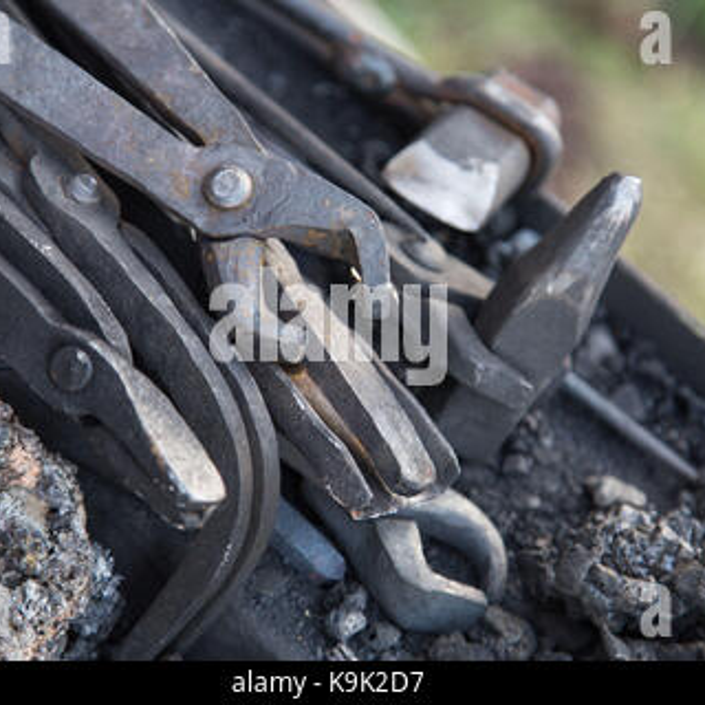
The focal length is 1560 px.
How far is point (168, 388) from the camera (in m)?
0.524
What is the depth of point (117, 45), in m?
0.538
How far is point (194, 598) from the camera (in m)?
0.544
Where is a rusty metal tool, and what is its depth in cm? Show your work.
Position in the image: (410, 567)
Edges: (305, 496), (501, 591)
Size in pixels = √((501 - 305)² + (591 - 496)²) = 218 px
True size ≈ 8.0 cm
Depth = focal length · true size / size in pixels = 1560 · 8.0 / 218 = 57.2 cm
